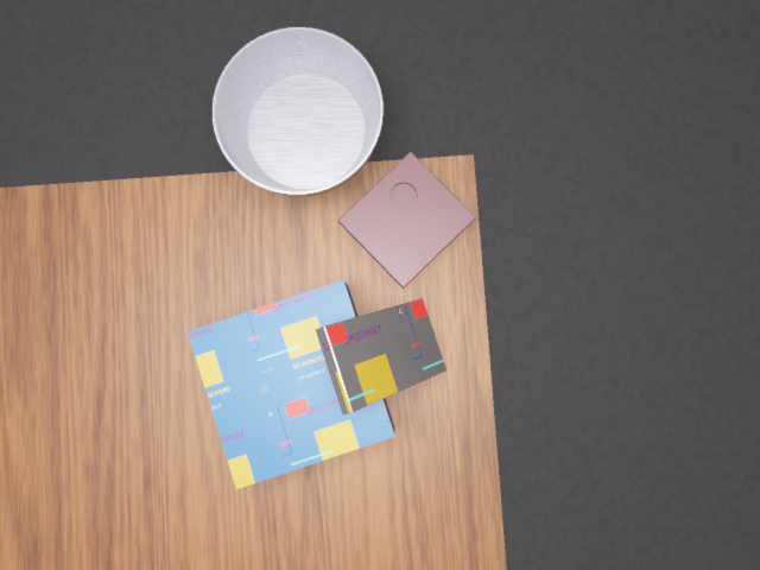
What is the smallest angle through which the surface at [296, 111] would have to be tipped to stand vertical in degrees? 90
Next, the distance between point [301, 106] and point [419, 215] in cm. 11.0
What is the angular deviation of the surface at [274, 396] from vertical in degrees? 90
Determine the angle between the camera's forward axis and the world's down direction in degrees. 4
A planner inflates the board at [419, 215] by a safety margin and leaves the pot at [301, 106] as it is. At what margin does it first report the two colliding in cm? 1.5
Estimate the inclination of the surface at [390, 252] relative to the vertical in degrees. 90
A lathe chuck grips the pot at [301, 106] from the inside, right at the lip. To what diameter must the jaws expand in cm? 10.1
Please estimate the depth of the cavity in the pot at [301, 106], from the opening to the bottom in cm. 4.2
